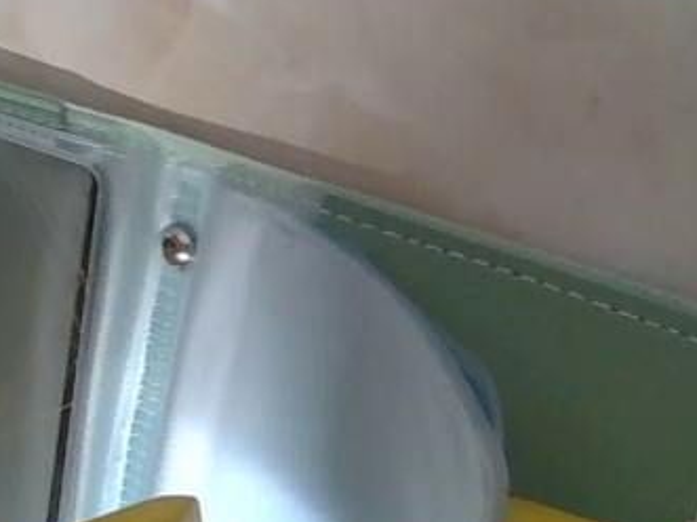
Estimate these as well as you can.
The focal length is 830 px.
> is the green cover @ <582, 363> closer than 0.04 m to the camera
No
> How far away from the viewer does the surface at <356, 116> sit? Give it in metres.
About 0.110 m
